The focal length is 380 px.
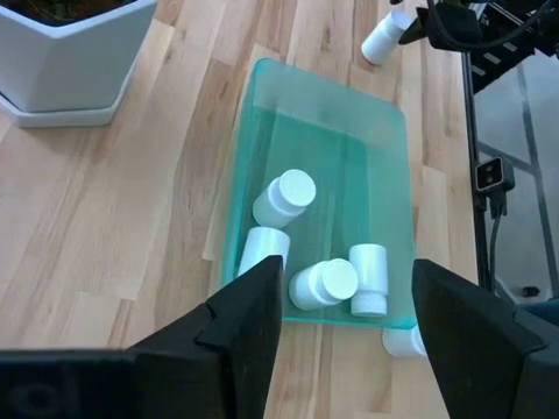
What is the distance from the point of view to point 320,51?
51.4cm

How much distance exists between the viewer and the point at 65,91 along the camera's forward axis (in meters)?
0.30

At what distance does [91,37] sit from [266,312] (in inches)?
9.67

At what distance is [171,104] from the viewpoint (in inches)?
15.79

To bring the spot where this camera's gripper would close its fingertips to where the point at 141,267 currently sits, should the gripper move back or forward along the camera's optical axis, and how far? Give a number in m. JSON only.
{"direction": "forward", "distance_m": 0.230}

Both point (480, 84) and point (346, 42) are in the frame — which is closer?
point (346, 42)

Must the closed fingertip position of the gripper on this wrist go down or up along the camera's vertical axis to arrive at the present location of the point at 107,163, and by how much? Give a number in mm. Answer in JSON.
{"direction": "up", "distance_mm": 61}

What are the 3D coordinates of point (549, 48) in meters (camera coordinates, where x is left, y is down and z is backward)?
(-0.614, -0.369, -0.795)

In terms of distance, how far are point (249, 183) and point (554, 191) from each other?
2558mm

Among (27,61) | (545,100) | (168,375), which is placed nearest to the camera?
(168,375)

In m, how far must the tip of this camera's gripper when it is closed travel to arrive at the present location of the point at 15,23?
0.24

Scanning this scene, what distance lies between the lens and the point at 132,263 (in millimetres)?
336

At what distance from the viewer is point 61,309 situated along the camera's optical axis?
1.006 feet

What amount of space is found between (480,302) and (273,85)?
37.4 centimetres

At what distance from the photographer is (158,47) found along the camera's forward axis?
0.42 m

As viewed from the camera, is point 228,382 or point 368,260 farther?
point 368,260

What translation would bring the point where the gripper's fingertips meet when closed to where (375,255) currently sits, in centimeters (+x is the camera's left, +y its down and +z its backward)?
(-7.9, 2.8, -27.7)

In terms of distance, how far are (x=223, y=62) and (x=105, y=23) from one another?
8.06 inches

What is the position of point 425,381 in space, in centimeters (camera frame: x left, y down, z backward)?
(-16.3, 19.2, -40.2)

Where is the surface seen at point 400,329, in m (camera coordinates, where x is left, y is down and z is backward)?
(-0.123, 0.123, -0.373)

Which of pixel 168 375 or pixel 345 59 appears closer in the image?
pixel 168 375

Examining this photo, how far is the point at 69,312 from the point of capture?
0.31 meters

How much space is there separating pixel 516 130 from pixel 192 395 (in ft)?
9.10

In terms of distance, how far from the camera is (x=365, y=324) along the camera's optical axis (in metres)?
0.39

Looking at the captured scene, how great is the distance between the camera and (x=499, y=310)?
0.226ft

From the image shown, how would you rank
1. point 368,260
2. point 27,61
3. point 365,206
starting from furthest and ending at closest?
point 365,206 → point 368,260 → point 27,61

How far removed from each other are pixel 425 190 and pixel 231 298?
47.3cm
